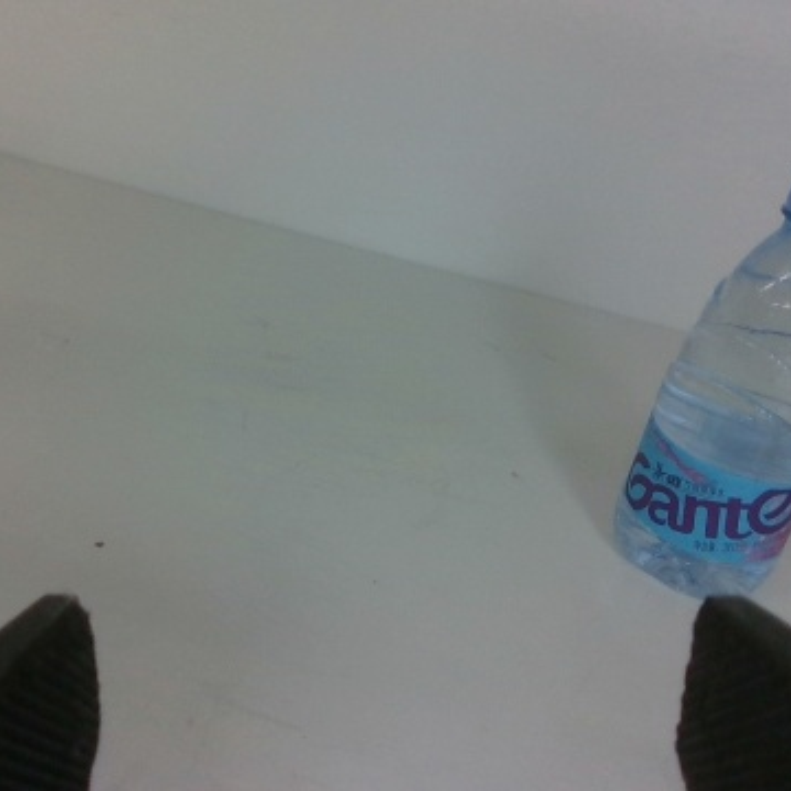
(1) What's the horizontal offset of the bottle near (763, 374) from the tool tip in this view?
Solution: Right: 0.138m.
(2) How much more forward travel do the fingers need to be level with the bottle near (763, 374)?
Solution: 0.229m.
